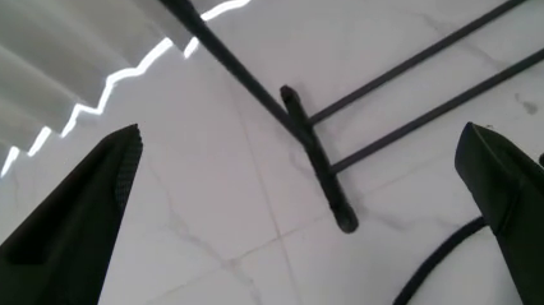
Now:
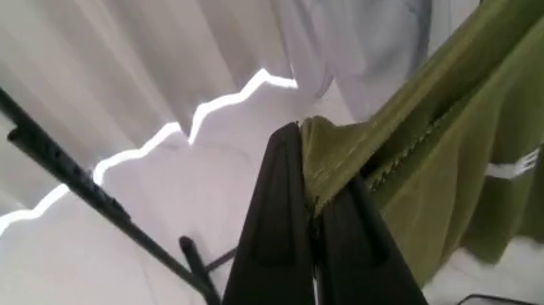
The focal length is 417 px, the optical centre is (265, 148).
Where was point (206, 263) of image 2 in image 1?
[309, 114]
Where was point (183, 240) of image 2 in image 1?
[284, 90]
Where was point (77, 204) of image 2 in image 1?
[178, 60]
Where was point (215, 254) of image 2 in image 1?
[319, 105]
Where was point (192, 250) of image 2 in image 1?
[293, 101]
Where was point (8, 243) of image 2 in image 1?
[117, 99]
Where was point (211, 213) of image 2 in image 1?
[318, 62]
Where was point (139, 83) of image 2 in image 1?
out of view
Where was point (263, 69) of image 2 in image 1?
out of view
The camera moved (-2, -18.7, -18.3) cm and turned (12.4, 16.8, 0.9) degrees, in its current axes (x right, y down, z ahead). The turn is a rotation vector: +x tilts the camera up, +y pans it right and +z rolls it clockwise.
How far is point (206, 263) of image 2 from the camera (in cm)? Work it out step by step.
In image 1: (309, 114)
Lens distortion: small
With the camera's turn undone = (309, 114) rotated by (-12.4, -16.8, -0.9) degrees = (185, 206)
Shift in y = 206 - 263 = -57 px
Pixels from centre = 206 - 148 = 58 px
Depth = (focal length * move down - pixels from centre * move ahead) / shift = (417 * (-18.7) - 58 * (-18.3)) / (-57) = (-7797.9 - (-1061.4)) / (-57) = -6736.5 / (-57) = 118.2 cm
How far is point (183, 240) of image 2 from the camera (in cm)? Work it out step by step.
In image 1: (284, 90)
Lens distortion: small
With the camera's turn undone = (284, 90) rotated by (-12.4, -16.8, -0.9) degrees = (159, 182)
Shift in y = 182 - 240 = -58 px
Pixels from centre = 182 - 148 = 34 px
Depth = (focal length * move down - pixels from centre * move ahead) / shift = (417 * (-18.7) - 34 * (-18.3)) / (-58) = (-7797.9 - (-622.2)) / (-58) = -7175.7 / (-58) = 123.7 cm
